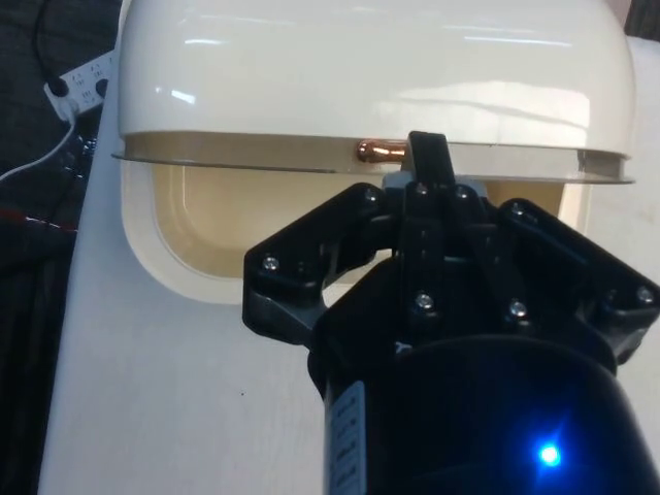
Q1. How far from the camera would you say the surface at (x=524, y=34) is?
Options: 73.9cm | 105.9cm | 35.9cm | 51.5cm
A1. 35.9cm

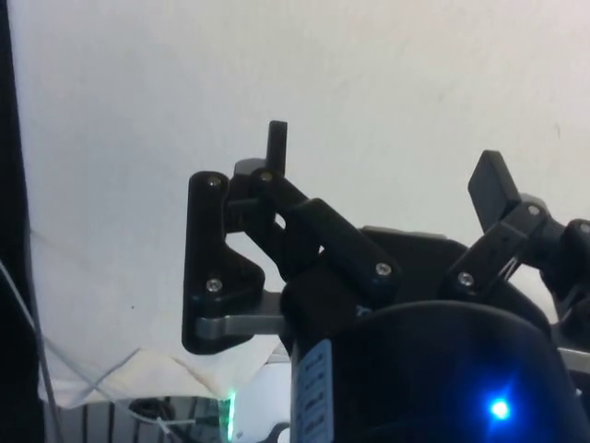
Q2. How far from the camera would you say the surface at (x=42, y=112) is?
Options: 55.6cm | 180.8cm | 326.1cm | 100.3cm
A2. 55.6cm

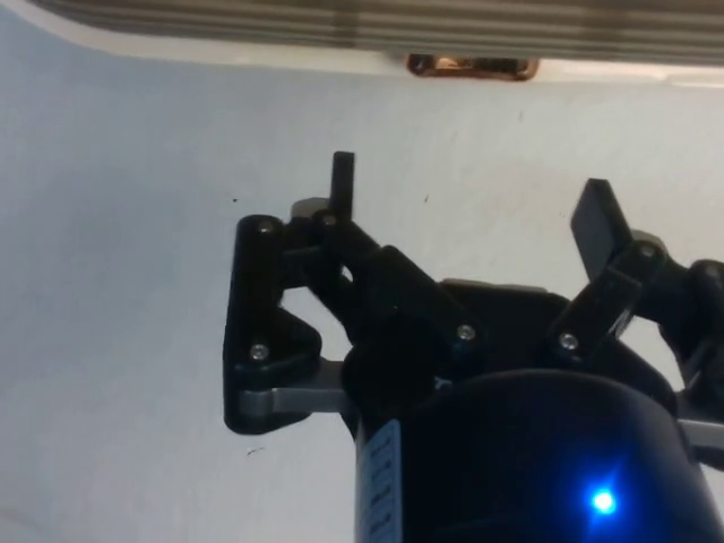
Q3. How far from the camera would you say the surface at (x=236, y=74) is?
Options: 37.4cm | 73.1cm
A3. 37.4cm

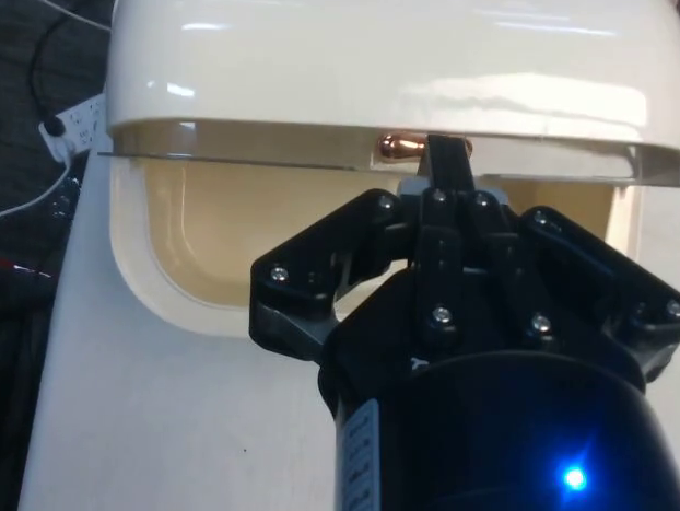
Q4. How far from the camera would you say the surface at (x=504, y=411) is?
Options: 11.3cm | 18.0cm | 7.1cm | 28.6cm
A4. 11.3cm

